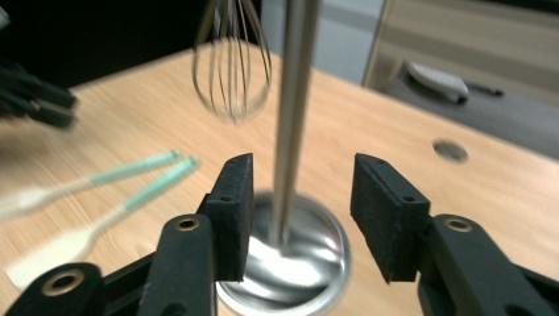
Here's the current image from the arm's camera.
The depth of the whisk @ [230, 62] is 61 cm.
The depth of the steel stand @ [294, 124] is 19 cm.
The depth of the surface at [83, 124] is 42 cm.
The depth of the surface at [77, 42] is 125 cm.
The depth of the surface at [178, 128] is 43 cm.
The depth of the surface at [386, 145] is 42 cm.
